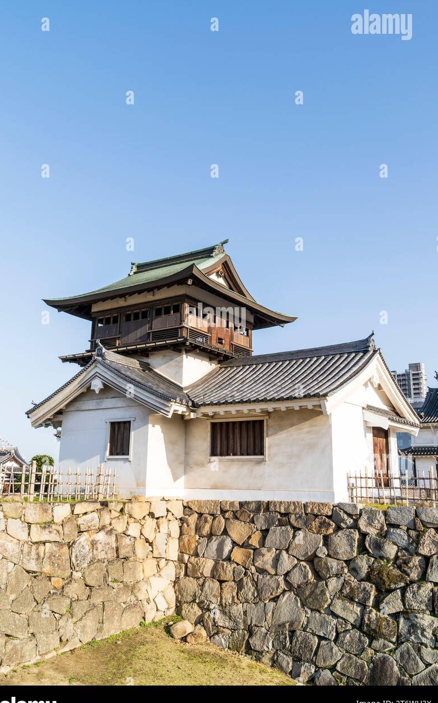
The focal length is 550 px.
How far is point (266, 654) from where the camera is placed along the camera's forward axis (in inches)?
573

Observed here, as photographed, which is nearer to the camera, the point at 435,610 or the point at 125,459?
the point at 435,610

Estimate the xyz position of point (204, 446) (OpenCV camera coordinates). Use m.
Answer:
(-0.45, 3.06, 17.74)

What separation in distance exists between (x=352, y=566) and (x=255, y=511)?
3.15 m

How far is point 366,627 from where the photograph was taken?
527 inches

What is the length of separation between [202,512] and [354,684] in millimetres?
6133

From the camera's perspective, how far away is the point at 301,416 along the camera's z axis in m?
16.2

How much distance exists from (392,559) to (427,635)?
68.0 inches

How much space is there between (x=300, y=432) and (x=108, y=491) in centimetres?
595

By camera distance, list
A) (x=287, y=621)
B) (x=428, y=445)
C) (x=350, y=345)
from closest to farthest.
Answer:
(x=287, y=621), (x=350, y=345), (x=428, y=445)

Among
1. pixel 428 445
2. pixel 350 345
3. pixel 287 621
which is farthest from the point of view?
pixel 428 445

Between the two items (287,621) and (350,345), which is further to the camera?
(350,345)

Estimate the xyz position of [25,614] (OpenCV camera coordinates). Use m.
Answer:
(-4.28, 5.80, 12.20)

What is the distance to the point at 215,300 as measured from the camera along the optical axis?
21273mm

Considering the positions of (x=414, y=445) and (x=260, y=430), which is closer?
(x=260, y=430)

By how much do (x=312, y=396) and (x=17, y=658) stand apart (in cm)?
924

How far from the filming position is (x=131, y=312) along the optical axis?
69.8 feet

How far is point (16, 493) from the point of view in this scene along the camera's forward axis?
1447cm

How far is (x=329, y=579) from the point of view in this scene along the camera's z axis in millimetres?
14187

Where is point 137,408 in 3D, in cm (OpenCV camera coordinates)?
(-251, 176, 1704)

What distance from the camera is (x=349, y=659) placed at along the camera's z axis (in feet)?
43.8

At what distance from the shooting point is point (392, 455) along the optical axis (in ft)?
65.4

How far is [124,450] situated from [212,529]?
11.8ft
